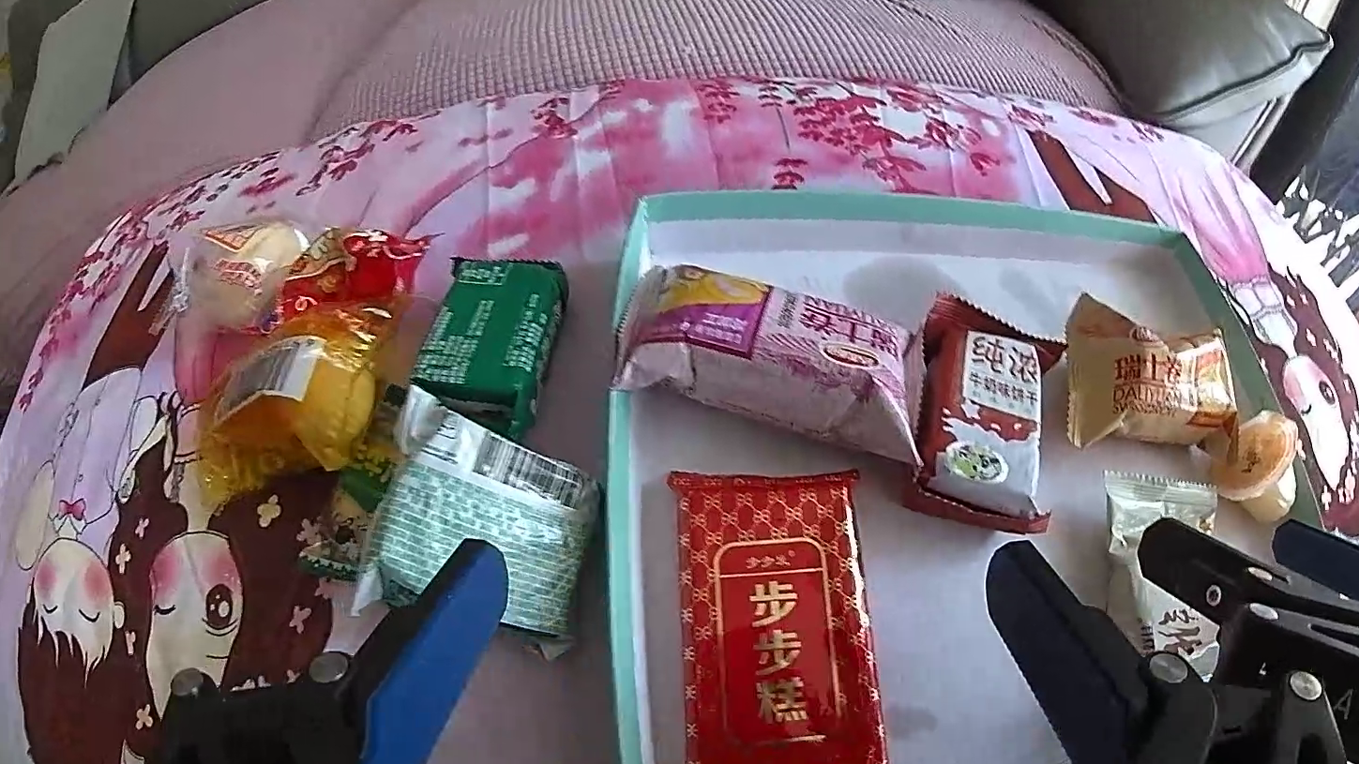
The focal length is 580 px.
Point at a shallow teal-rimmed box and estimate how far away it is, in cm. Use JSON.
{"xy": [620, 452], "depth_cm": 16.0}
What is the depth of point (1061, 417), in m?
0.201
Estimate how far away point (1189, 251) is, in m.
0.233
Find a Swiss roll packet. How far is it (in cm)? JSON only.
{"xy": [1144, 383], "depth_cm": 17.0}
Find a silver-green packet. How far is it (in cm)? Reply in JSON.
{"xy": [481, 516], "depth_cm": 13.7}
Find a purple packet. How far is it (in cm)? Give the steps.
Pixel: (774, 363)
Endpoints: (626, 317), (905, 391)
Size in the image = √((905 - 626)² + (391 - 317)²) = 289 px
Actual size ≈ 8.8 cm
Depth = focal length · actual size / size in the image = 580 · 8.8 / 289 = 17.7 cm
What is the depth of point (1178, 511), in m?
0.168
